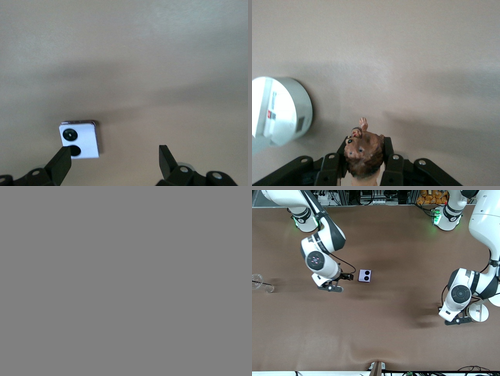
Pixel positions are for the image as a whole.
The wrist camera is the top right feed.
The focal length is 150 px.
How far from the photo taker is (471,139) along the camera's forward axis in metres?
0.20

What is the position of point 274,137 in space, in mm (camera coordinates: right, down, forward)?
(-171, 71, 248)

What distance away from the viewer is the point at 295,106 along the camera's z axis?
0.23 m

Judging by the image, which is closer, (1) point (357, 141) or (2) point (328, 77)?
(1) point (357, 141)

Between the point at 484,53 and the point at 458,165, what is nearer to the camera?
the point at 484,53

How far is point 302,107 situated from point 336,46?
11.2cm

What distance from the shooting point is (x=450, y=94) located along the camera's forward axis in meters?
0.20

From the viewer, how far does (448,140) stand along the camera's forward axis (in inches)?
8.16

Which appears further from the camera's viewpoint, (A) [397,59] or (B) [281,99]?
(B) [281,99]

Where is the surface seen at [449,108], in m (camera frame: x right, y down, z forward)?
(0.097, 0.018, 0.202)

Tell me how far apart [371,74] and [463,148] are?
0.17m

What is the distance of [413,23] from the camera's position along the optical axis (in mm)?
202

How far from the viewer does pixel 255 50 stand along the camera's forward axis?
28.0 centimetres

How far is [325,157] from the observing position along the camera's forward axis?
0.12m

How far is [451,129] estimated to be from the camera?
205mm

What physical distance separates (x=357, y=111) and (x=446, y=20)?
177mm

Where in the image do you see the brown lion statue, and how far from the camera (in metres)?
[364,148], 0.111 metres

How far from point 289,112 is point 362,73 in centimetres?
13.1
